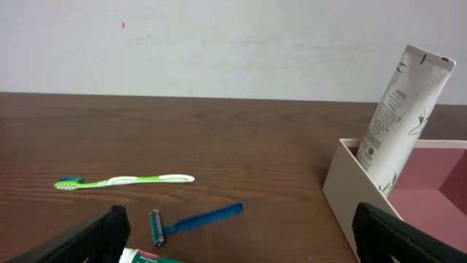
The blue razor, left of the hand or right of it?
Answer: left
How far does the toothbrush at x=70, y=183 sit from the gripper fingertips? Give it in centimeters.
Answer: Something like 33.1 cm.
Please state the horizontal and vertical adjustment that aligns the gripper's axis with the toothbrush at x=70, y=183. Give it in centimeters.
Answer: You'd move 23.2 cm to the left and 13.7 cm down.
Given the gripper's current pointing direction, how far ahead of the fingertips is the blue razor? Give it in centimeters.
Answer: 13.8 cm.
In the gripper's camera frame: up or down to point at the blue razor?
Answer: Shift down.
